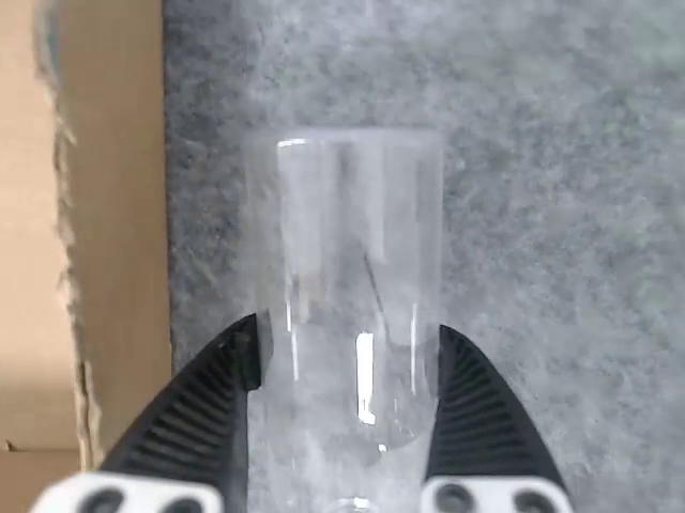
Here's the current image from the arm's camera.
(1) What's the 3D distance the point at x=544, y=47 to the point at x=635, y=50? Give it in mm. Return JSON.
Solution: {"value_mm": 26}
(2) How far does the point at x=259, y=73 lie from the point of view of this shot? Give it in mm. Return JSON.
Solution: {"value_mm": 139}
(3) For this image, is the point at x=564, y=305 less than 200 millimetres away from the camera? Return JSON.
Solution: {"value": true}
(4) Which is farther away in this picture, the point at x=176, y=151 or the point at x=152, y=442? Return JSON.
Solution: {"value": "point at x=176, y=151"}
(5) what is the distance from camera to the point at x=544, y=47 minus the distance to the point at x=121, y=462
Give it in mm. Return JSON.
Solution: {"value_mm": 58}
